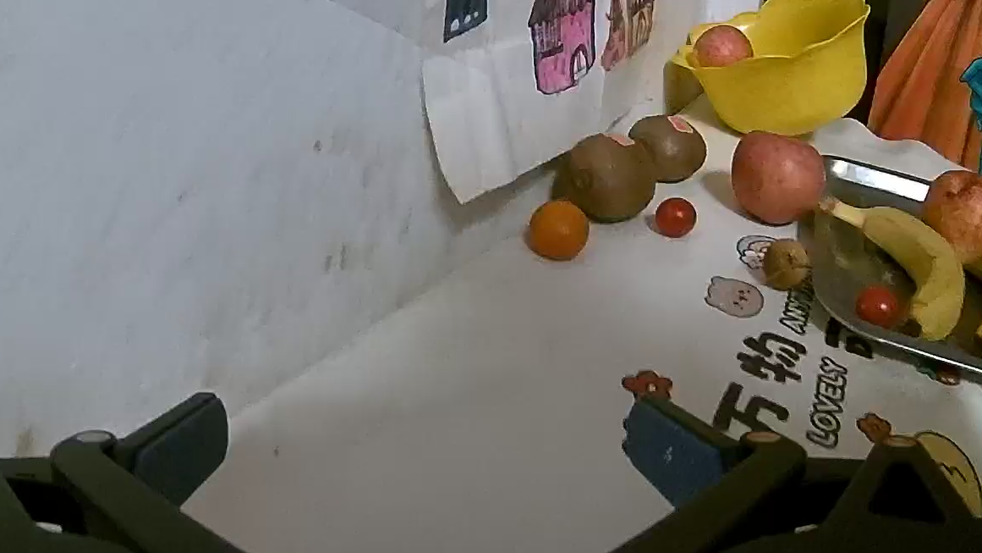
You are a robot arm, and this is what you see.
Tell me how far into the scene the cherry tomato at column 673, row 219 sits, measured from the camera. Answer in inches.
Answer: 14.1 in
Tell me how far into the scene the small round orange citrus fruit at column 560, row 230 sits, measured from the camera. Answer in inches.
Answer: 12.9 in
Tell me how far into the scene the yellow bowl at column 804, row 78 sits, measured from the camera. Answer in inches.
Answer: 17.9 in
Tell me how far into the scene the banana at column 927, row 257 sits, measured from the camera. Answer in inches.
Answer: 11.5 in
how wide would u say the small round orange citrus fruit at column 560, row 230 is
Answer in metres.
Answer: 0.033 m
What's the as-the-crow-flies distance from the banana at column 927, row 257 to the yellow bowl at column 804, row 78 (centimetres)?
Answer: 22.2 cm
